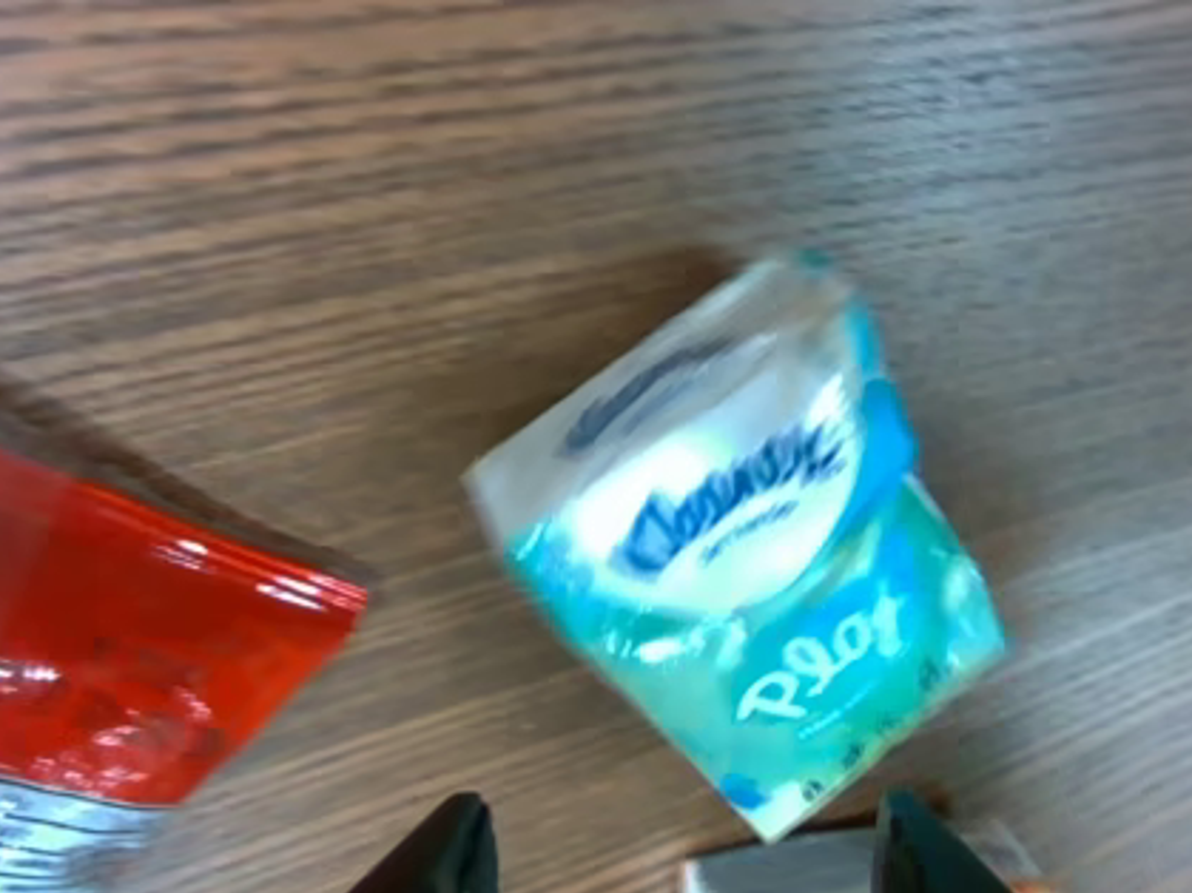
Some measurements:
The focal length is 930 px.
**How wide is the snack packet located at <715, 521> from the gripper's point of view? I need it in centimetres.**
approximately 4.7cm

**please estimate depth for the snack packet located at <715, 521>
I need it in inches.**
approximately 4.0in

